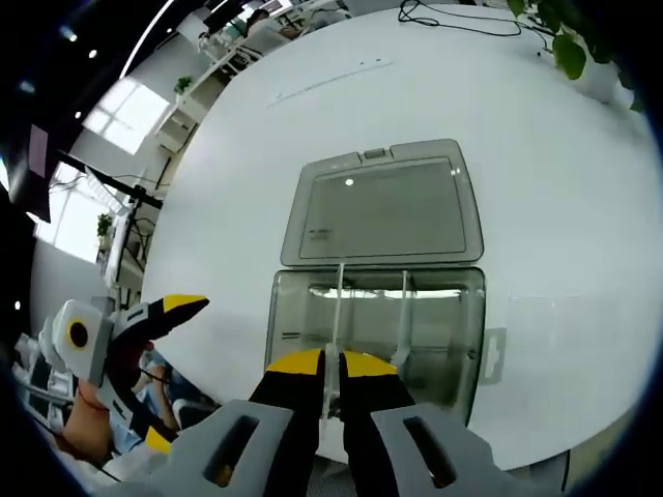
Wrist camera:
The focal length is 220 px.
Tell me how far into the scene the box seen at <274, 323> sits, measured from the camera.
[A] 0.109 meters [B] 0.172 meters
Answer:
B
Tell me how far into the scene the seated divider seen at <405, 311> sits, measured from the camera.
[A] 0.338 meters [B] 0.167 meters
Answer:
B
Tell me how far into the scene the spot at pixel <310, 335> sits, measured from the camera.
[A] 0.961 meters [B] 0.200 meters [C] 0.570 meters [D] 0.338 meters
Answer:
B
Tell me how far into the scene the spot at pixel <235, 224> sits, measured from the camera.
[A] 0.307 meters [B] 0.165 meters
Answer:
A
